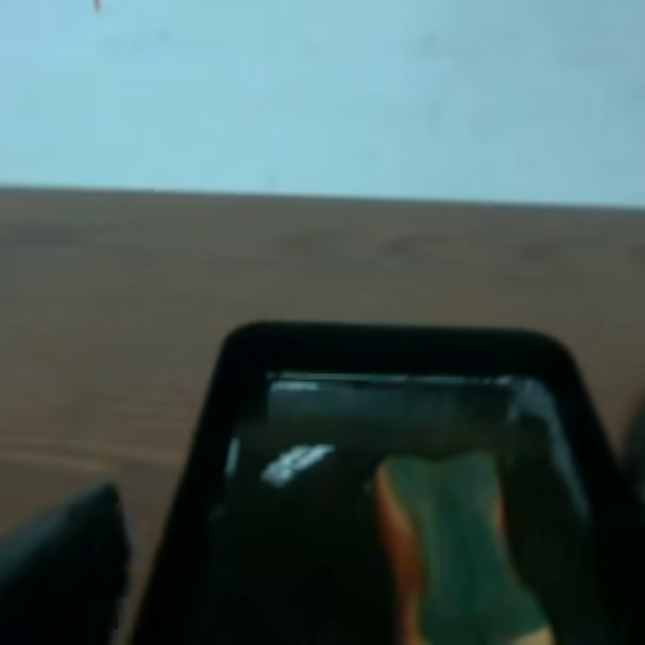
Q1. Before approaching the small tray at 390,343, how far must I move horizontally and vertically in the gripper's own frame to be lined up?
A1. right 0.9 cm / down 11.1 cm

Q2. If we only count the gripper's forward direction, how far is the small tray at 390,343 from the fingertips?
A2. 23.9 cm

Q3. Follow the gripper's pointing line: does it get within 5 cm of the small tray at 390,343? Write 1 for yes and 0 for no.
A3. 0

